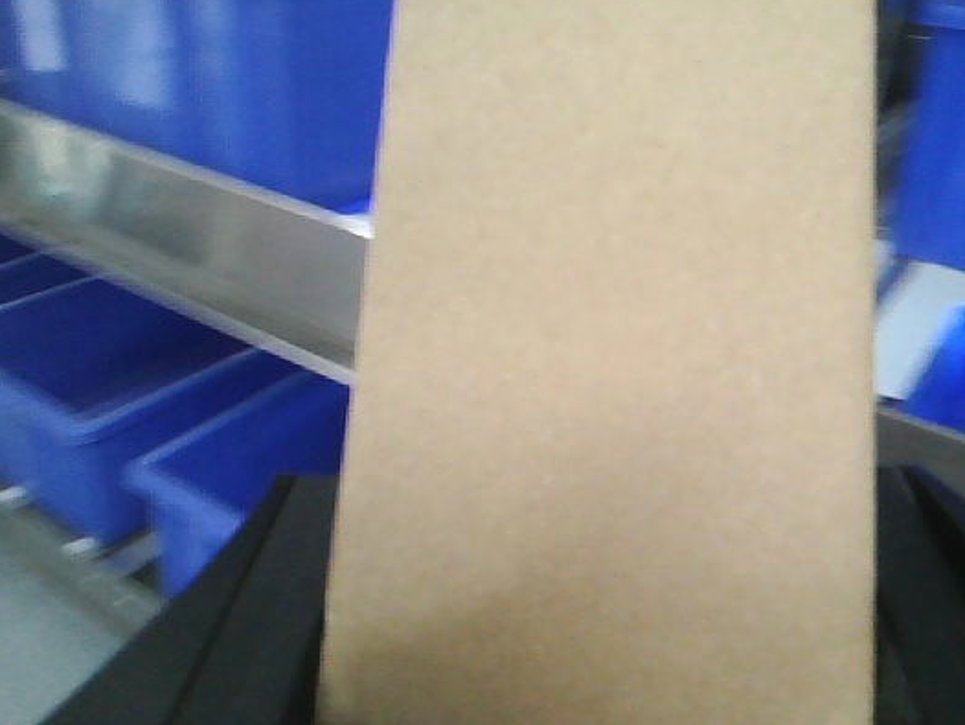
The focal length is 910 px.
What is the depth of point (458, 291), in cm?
8.0
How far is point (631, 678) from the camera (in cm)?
8.1
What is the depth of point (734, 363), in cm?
8.2
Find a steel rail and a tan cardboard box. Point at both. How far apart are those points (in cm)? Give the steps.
Steel rail: at (179, 221), depth ≈ 62.5 cm
Tan cardboard box: at (614, 295), depth ≈ 8.1 cm
Offset across the image ≈ 28.1 cm
Depth offset = 62.5 − 8.1 = 54.4 cm
Distance = √(offset across the image² + depth offset²) = √(28.1² + 54.4²) = 61.2 cm
